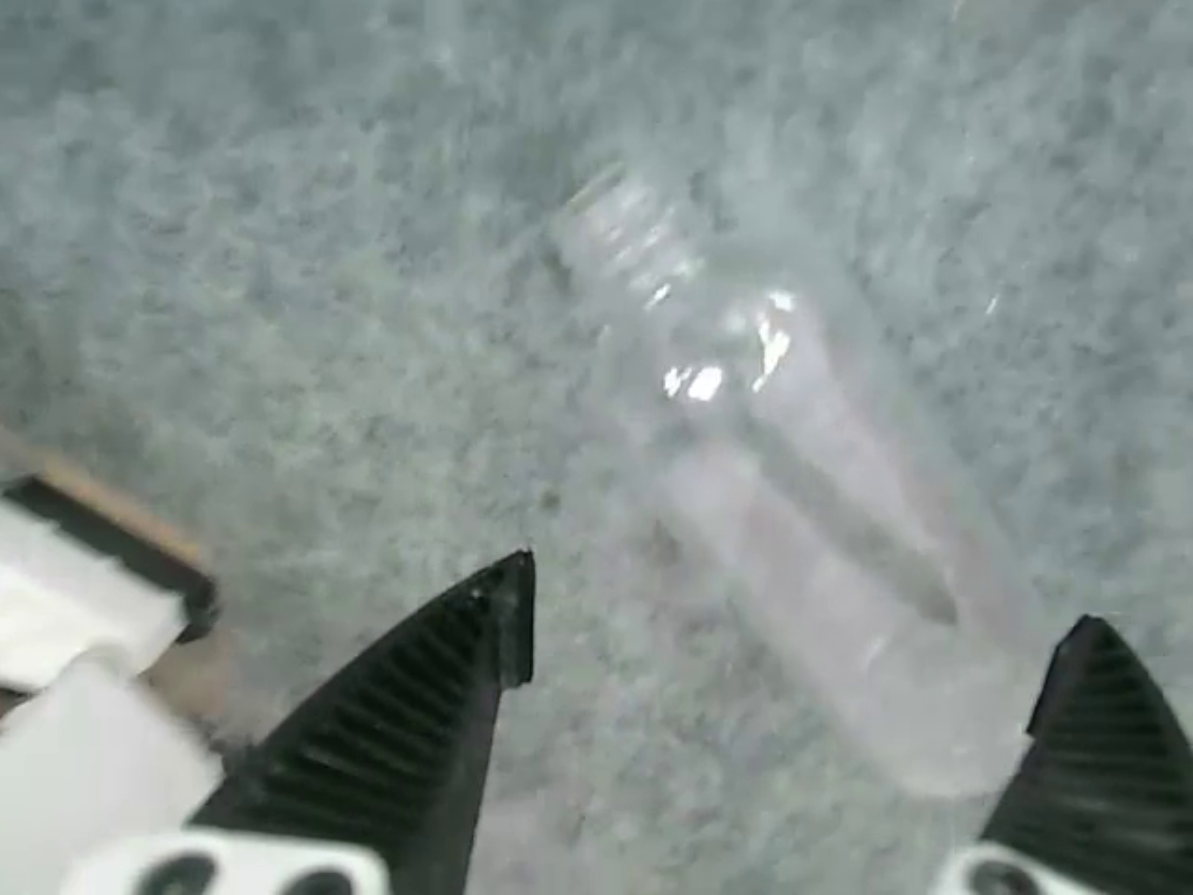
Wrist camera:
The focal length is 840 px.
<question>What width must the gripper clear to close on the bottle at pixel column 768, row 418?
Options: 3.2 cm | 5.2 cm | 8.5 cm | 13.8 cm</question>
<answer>5.2 cm</answer>
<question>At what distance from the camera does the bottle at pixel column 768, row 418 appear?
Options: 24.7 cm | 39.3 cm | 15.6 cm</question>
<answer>15.6 cm</answer>
